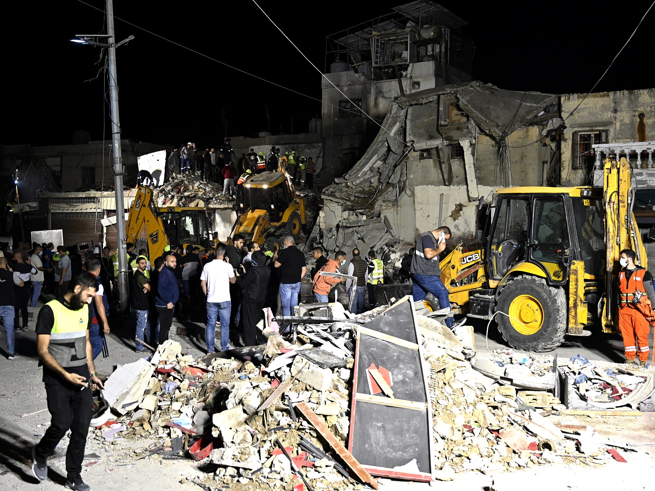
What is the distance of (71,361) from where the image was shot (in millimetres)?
5157

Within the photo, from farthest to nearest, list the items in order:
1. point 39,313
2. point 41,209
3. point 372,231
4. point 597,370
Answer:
1. point 41,209
2. point 372,231
3. point 597,370
4. point 39,313

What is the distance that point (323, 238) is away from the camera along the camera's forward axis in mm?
22970

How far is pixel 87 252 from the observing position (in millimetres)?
19614

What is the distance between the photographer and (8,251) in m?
19.2

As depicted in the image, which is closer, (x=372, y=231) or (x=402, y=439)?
(x=402, y=439)

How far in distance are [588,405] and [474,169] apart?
15963mm

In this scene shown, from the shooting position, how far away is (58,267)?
51.7ft

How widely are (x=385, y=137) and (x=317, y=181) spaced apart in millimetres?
11304

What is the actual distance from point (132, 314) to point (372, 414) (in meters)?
9.66

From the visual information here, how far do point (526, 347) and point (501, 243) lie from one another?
6.06ft

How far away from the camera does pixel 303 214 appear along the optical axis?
82.7 ft

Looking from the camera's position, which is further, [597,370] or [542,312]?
[542,312]

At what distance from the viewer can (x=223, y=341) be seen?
1003 cm

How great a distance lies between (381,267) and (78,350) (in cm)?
921

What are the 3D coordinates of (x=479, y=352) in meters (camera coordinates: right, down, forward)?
(2.43, 1.72, 9.99)

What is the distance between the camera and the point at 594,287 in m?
10.0

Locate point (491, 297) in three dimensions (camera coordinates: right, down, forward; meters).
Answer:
(2.84, 0.91, 10.80)

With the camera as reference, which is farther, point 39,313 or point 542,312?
point 542,312

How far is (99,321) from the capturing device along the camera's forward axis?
10.1m

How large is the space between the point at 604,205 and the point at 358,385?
5.46 m

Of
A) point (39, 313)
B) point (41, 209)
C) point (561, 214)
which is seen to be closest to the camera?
point (39, 313)

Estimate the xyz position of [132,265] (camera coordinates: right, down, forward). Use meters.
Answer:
(-4.63, 0.48, 14.70)
